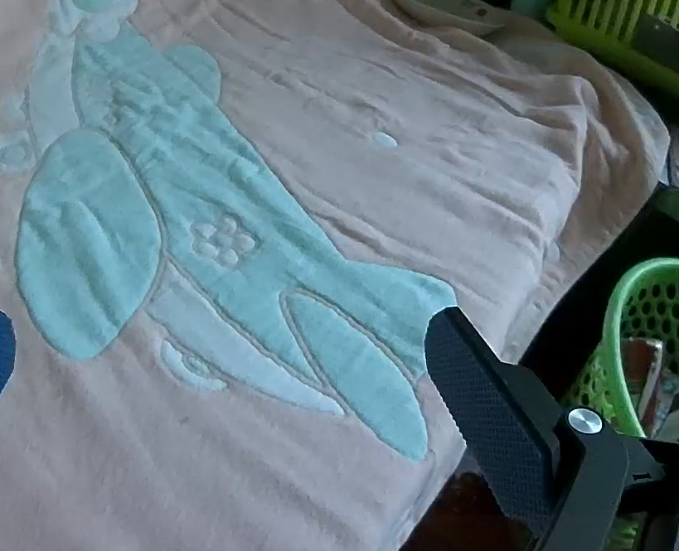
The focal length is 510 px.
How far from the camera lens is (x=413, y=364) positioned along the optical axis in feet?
0.836

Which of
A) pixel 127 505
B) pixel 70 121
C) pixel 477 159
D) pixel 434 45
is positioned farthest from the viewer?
pixel 434 45

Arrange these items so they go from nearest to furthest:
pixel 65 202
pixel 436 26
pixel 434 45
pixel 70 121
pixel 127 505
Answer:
pixel 127 505, pixel 65 202, pixel 70 121, pixel 434 45, pixel 436 26

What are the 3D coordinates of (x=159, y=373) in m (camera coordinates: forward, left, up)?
(0.221, 0.079, -0.047)

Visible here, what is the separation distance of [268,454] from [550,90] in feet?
1.483

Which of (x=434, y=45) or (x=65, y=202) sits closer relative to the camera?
(x=65, y=202)

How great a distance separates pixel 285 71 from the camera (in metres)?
0.443

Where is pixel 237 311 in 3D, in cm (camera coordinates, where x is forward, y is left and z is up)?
(25.6, 5.1, -1.8)

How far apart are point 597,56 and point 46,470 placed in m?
0.738

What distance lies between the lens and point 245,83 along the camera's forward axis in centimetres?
41.8

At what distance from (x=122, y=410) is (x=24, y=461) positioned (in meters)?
0.049

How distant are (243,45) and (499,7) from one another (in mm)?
500

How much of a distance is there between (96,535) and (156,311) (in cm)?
11.8

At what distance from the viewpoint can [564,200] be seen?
387mm

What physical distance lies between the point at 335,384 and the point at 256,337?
0.149 feet

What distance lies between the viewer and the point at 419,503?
0.222m

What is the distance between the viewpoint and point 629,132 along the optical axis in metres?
0.466

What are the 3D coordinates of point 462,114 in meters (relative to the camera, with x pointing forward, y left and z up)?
(0.438, -0.115, 0.138)

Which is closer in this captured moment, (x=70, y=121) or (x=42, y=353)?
(x=42, y=353)

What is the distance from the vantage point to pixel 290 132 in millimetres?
374

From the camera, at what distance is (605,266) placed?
1.607ft

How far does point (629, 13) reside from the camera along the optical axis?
1.747ft
